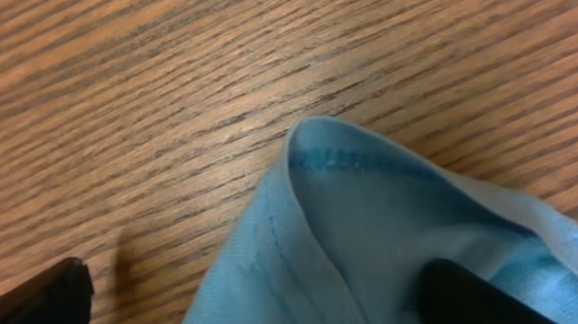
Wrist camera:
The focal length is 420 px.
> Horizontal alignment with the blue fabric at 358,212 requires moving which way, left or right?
right
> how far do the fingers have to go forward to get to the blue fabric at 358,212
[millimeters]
10
